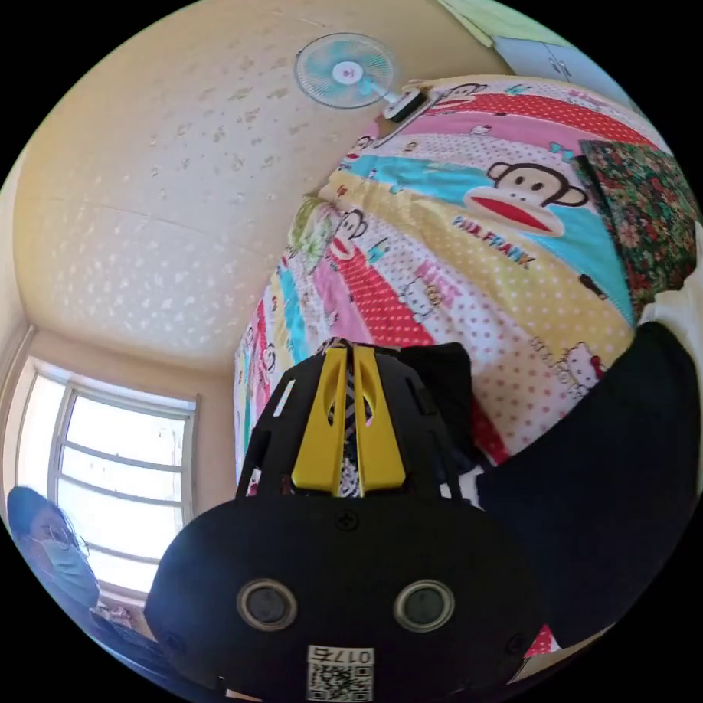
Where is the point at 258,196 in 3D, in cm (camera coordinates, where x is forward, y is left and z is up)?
(85.6, 46.1, 78.6)

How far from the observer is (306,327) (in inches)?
27.68

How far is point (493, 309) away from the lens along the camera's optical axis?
0.849 feet

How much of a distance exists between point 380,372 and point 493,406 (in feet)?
0.740

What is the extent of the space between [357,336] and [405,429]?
0.414m

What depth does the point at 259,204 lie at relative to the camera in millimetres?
889

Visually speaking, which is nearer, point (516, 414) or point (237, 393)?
point (516, 414)

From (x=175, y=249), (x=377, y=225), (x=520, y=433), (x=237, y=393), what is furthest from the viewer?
(x=237, y=393)

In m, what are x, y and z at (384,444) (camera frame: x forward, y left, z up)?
(0.069, -0.012, -0.032)

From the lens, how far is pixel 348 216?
0.629 meters

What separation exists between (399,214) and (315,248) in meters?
0.408

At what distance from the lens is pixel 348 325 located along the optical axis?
521 mm

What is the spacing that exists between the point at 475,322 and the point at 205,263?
4.470 ft

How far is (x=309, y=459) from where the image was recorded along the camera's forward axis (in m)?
0.064

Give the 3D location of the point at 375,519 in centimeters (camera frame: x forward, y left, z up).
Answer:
(4.4, -0.7, -4.2)

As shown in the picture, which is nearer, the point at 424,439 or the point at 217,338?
the point at 424,439

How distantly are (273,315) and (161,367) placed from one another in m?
1.444

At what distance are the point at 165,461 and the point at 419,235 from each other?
2199mm

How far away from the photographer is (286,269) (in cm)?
101.8

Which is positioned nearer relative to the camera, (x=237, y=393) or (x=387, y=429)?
(x=387, y=429)

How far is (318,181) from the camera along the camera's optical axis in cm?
88.4

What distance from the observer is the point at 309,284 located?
760 millimetres

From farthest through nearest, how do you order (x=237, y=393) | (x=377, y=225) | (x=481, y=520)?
1. (x=237, y=393)
2. (x=377, y=225)
3. (x=481, y=520)
